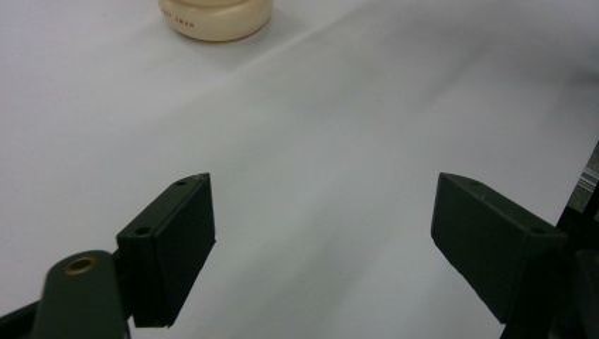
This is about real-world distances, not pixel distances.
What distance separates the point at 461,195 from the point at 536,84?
0.257m

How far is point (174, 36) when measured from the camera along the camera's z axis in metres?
0.314

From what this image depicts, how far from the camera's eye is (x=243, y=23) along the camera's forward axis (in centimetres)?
28.3

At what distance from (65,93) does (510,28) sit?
43.4 cm

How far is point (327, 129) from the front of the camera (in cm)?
23.5

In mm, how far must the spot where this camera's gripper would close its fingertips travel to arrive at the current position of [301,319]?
82

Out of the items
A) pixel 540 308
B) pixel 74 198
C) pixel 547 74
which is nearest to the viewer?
pixel 540 308

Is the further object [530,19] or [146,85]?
[530,19]

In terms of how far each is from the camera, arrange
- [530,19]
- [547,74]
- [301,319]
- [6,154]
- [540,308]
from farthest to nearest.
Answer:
[530,19], [547,74], [6,154], [301,319], [540,308]

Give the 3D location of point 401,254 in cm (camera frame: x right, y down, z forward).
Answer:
(5.9, 4.9, 17.7)

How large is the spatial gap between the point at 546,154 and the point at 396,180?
0.116 m

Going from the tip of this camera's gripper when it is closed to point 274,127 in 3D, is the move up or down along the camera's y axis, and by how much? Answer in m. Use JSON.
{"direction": "up", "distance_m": 0.040}

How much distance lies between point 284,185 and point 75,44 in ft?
0.896

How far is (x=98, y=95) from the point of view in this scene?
0.850ft

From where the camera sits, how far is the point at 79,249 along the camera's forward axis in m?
0.178

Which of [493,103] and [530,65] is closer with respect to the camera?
[493,103]

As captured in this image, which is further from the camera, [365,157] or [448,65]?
[448,65]

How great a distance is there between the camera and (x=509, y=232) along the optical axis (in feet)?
0.231

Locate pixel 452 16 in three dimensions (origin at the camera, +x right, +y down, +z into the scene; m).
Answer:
(0.169, -0.169, 0.335)

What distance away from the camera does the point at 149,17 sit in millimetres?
335

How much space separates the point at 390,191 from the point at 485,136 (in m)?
0.095

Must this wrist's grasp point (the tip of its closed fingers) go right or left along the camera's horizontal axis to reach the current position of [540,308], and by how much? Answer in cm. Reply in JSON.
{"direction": "right", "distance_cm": 4.5}

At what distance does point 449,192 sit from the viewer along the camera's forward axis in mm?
92

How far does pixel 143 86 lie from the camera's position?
26.6 centimetres

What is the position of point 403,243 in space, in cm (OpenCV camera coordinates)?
(6.1, 4.4, 18.1)

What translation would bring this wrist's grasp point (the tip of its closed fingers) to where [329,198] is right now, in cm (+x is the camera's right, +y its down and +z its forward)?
(1.0, 1.1, 8.6)

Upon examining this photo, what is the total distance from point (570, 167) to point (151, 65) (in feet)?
1.144
